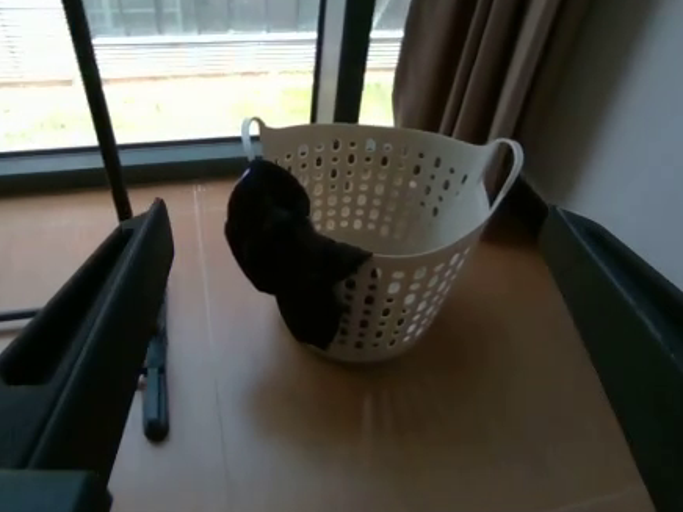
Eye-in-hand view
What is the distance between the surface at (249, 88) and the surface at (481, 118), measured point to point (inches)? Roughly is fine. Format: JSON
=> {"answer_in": 22}
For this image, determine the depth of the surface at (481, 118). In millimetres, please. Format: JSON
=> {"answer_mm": 1084}
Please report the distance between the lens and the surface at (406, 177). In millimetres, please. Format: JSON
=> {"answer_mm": 1019}
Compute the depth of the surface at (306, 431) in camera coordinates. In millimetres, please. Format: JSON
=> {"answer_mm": 794}
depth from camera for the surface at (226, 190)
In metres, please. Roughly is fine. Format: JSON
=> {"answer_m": 1.19}
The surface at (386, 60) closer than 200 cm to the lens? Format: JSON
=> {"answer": true}
